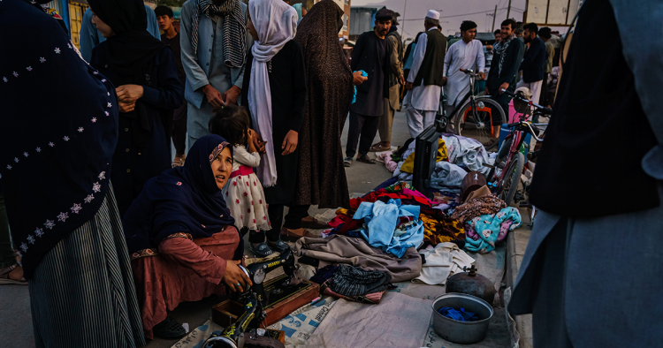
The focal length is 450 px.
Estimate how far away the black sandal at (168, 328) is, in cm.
233.0
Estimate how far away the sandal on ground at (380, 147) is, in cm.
682.4
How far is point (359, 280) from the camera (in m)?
2.838
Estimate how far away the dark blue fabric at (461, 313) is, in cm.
241.4
